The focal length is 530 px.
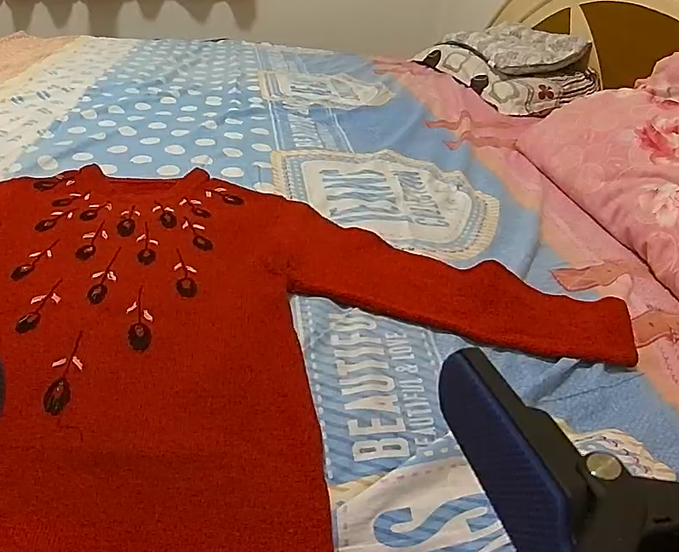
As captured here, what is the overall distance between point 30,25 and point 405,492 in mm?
2569

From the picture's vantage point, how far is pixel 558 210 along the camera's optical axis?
0.78 metres

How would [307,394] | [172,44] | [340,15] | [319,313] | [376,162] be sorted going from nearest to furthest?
[307,394] → [319,313] → [376,162] → [172,44] → [340,15]

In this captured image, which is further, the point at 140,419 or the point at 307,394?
the point at 307,394

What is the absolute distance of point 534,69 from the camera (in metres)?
1.28

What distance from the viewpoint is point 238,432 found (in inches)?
14.18

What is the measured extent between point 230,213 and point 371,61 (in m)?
1.10

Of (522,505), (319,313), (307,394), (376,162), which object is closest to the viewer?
(522,505)

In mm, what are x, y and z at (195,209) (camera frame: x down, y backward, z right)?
(-77, -591, -167)

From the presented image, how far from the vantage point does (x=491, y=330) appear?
496 mm

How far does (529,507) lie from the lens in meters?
0.08

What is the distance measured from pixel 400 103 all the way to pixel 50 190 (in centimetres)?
79.9

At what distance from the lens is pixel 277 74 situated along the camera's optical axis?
47.27 inches

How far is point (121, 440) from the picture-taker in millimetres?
328

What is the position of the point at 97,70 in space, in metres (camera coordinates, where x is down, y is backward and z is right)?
(-0.471, -1.041, -0.546)

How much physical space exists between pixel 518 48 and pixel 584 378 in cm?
114.4

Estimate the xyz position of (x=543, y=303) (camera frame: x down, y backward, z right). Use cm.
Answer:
(3.6, -54.7, 22.7)

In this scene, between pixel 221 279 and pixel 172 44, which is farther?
pixel 172 44

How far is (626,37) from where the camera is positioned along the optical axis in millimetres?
1133

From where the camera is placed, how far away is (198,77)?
44.03 inches

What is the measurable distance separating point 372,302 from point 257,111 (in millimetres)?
581

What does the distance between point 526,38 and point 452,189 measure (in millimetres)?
985
